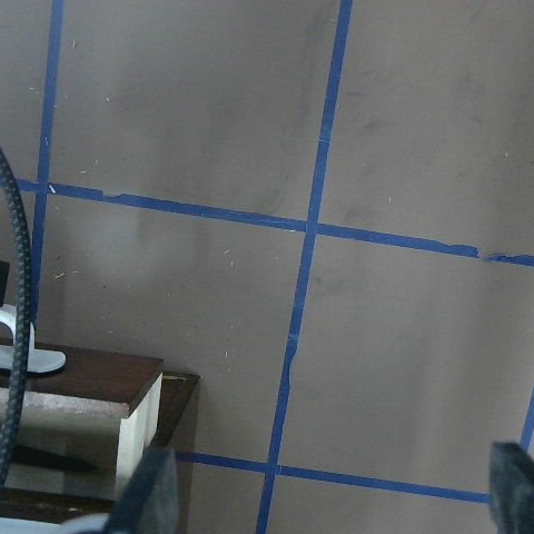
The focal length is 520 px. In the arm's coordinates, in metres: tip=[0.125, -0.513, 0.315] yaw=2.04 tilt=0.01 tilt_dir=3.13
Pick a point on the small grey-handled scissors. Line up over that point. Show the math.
Small grey-handled scissors: at (30, 455)
Spot straight below the gripper: (305, 298)
Offset right in the picture ~ -0.191 m
Offset up in the picture ~ -0.081 m
Picture right, in the arm's axes = (cos(yaw), sin(yaw)) = (cos(2.04), sin(2.04)) = (-0.452, 0.892)
Picture up, in the arm's axes = (-sin(yaw), cos(yaw)) = (-0.892, -0.452)
Move = offset right * picture right + offset up * picture up = -0.191 * (-0.452, 0.892) + (-0.081) * (-0.892, -0.452) = (0.159, -0.134) m
Target = tip + move = (0.125, -0.513) + (0.159, -0.134) = (0.284, -0.647) m
Distance to move = sqrt(0.159**2 + (-0.134)**2) = 0.208 m
Lined up before moving (within 0.02 m)? 0.208 >= 0.02, so no
